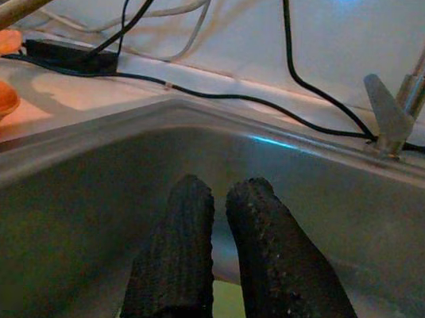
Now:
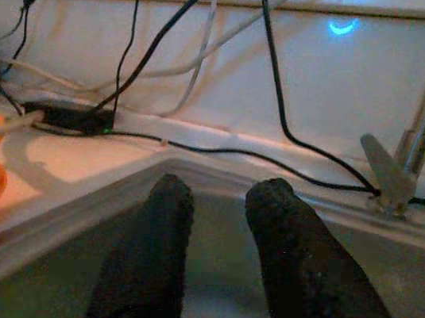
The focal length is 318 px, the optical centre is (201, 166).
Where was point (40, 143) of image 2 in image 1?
[45, 78]
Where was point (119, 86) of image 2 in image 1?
[124, 25]
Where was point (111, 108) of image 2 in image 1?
[115, 50]
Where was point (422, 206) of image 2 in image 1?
[415, 153]
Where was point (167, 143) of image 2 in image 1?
[171, 86]
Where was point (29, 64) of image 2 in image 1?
hidden
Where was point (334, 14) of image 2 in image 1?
out of view
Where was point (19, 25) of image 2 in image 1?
out of view
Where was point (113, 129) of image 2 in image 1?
[117, 71]
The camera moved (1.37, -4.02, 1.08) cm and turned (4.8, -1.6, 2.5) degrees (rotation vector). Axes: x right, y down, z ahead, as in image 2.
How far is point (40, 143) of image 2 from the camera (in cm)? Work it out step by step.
In image 1: (45, 78)
Lens distortion: small
Without the rotation = (45, 78) rotated by (-4.8, 1.6, -2.5) degrees = (56, 113)
Parallax in y = 113 - 143 = -30 px
Pixels from centre = 113 - 166 = -53 px
Depth = (focal length * move down - pixels from centre * move ahead) / parallax = (318 * (-4.02) - (-53) * 1.08) / (-30) = (-1278.36 - (-57.24)) / (-30) = -1221.12 / (-30) = 40.7 cm
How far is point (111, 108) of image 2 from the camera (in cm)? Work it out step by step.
In image 1: (115, 50)
Lens distortion: small
Without the rotation = (115, 50) rotated by (-4.8, 1.6, -2.5) degrees = (122, 84)
Parallax in y = 84 - 108 = -24 px
Pixels from centre = 84 - 166 = -82 px
Depth = (focal length * move down - pixels from centre * move ahead) / parallax = (318 * (-4.02) - (-82) * 1.08) / (-24) = (-1278.36 - (-88.56)) / (-24) = -1189.8 / (-24) = 49.6 cm
